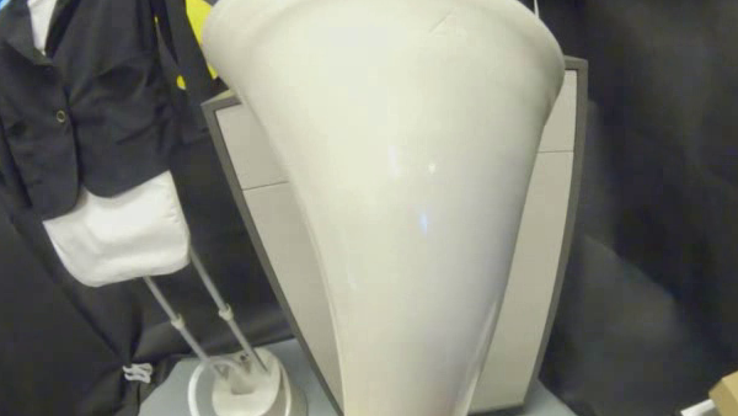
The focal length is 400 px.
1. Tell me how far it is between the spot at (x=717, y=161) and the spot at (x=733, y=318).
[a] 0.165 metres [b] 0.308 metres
a
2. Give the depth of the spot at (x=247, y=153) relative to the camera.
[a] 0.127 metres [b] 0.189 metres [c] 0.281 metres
b
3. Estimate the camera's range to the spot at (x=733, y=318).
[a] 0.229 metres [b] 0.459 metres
a
